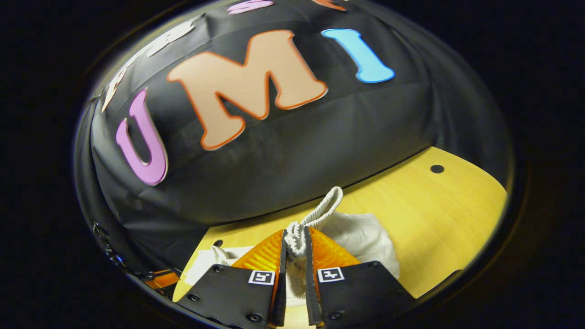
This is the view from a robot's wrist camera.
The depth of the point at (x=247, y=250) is 37.3 cm.
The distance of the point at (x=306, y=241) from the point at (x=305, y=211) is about 37.3 cm.
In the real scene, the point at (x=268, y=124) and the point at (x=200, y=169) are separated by 23.5 cm, point to point.
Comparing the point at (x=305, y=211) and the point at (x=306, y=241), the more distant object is the point at (x=305, y=211).
